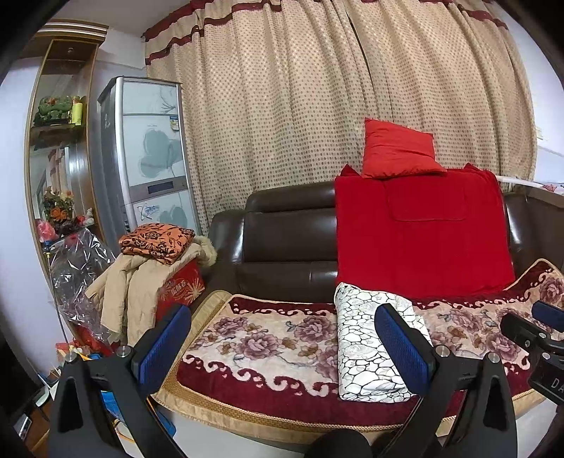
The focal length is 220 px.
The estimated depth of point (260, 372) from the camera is 0.508 m.
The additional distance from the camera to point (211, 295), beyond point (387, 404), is 0.534 m.
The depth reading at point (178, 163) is 1.140 m.
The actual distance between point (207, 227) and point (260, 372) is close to 1.040 m.
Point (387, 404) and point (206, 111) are 1.531 m apart.
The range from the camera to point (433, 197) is 0.693 m.
